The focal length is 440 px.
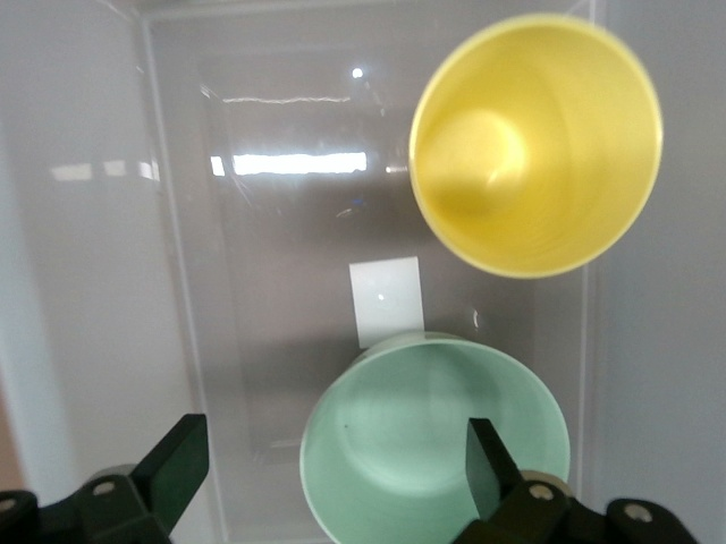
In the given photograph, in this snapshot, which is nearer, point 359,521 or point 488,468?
point 488,468

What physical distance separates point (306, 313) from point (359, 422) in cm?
6.8

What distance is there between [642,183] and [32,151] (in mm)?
262

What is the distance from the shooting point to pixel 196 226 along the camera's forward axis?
0.222 metres

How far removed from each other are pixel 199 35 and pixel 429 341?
18.2 centimetres

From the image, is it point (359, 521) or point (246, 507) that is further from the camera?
point (246, 507)

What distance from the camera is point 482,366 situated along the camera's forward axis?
0.732ft

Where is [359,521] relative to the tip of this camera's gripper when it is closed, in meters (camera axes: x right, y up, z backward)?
(0.007, -0.062, -0.058)

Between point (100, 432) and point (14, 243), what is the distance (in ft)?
0.361

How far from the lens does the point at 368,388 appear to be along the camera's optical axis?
239mm

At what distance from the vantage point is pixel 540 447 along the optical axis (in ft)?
0.681

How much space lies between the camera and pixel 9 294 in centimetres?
22.7

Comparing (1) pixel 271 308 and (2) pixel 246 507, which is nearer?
(1) pixel 271 308

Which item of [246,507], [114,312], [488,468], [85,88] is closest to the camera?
[488,468]

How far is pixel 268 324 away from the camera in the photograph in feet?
0.761

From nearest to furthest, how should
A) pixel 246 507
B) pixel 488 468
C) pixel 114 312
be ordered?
1. pixel 488 468
2. pixel 114 312
3. pixel 246 507

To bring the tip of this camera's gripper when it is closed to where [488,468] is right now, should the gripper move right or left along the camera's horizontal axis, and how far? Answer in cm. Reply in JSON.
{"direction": "right", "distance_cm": 4.5}

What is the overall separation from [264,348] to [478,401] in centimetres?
11.8

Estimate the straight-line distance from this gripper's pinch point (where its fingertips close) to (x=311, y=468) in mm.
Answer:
51

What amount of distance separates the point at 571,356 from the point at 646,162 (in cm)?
12.9

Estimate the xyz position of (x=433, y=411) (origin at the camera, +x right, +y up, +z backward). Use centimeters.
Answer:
(3.7, -7.4, -24.1)

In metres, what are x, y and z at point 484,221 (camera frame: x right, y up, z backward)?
(0.057, 0.027, -0.214)

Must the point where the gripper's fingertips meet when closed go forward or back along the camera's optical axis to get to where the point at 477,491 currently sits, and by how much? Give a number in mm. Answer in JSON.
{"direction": "back", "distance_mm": 29}

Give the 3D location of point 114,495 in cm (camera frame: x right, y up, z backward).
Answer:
(-5.9, -5.1, -10.2)

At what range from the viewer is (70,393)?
23.7 cm

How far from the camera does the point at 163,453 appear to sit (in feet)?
0.399

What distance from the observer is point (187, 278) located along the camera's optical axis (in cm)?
22.6
